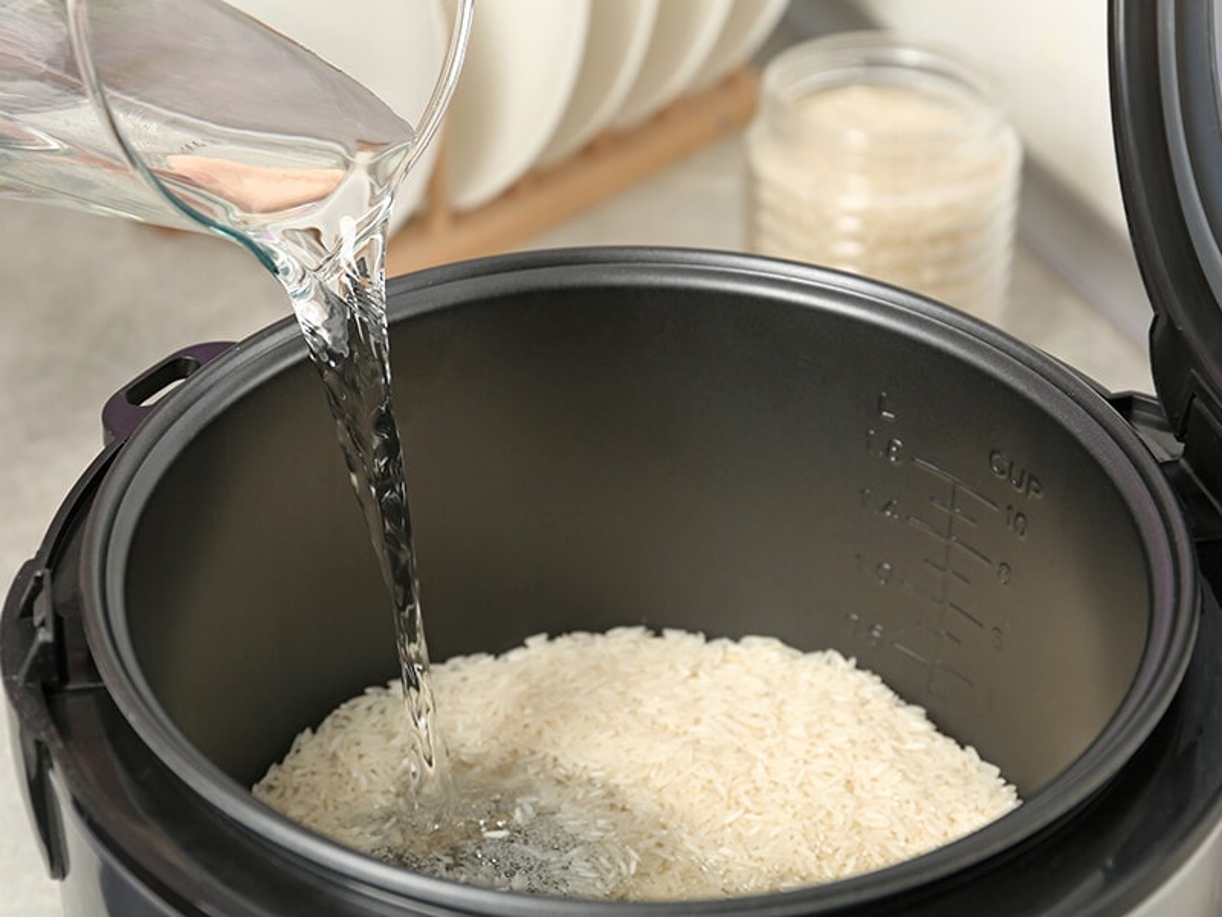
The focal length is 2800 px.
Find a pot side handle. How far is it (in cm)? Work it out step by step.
Pixel: (155, 388)
Opposite edges: (103, 430), (231, 341)
Apparent size = √((231 − 103)² + (430 − 341)²) = 156 px
True size ≈ 3.9 cm
Distance = focal length × true size / apparent size = 2800 × 3.9 / 156 = 70.0 cm
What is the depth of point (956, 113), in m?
0.974
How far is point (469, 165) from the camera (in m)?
1.007
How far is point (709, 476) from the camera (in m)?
0.769
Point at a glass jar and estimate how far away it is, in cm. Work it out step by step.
Pixel: (888, 167)
Opposite edges: (766, 75), (1010, 262)
Apparent size = √((1010 − 766)² + (262 − 75)²) = 307 px
True size ≈ 10.5 cm
Distance = focal length × true size / apparent size = 2800 × 10.5 / 307 = 95.8 cm
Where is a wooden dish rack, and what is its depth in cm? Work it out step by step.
Pixel: (570, 181)
Opposite edges: (387, 263), (756, 95)
Apparent size = √((756 − 387)² + (263 − 95)²) = 405 px
True size ≈ 15.4 cm
Distance = focal length × true size / apparent size = 2800 × 15.4 / 405 = 106.5 cm
